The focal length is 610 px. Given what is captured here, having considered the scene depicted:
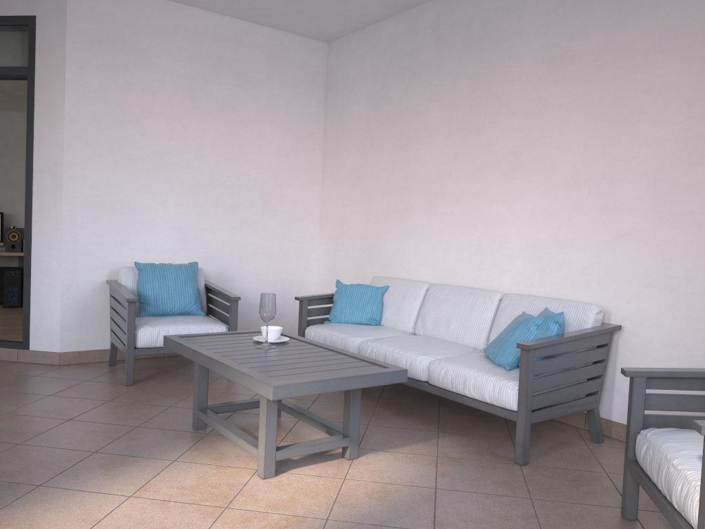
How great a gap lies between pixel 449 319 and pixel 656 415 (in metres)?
1.76

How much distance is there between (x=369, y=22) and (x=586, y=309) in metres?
3.17

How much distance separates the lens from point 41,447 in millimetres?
2923

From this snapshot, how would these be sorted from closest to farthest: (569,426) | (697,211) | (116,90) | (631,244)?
1. (697,211)
2. (631,244)
3. (569,426)
4. (116,90)

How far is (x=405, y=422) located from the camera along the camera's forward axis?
11.7 feet

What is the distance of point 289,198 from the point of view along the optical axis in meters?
5.69

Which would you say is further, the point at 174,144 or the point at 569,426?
the point at 174,144

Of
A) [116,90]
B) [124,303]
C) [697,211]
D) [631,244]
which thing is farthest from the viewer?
[116,90]

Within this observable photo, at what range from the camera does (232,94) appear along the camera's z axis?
529 centimetres

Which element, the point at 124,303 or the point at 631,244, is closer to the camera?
the point at 631,244

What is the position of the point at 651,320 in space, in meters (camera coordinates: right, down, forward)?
(1.60, 0.30, 3.28)

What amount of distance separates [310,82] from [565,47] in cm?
267

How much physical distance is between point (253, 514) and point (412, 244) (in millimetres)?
2861

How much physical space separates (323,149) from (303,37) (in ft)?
3.39

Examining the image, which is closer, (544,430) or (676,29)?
(676,29)

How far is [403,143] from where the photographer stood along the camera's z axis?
4.92 metres

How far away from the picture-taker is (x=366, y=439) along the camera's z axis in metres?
3.25

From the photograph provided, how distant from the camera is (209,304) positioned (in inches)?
208

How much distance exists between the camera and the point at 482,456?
3.07 meters

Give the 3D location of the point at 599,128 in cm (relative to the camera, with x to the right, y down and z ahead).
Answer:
(143, -79, 353)

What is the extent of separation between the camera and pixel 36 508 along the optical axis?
90.4 inches

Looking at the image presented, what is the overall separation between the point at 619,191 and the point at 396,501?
2.12 meters

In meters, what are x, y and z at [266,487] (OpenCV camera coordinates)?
(-0.36, 0.94, 2.58)
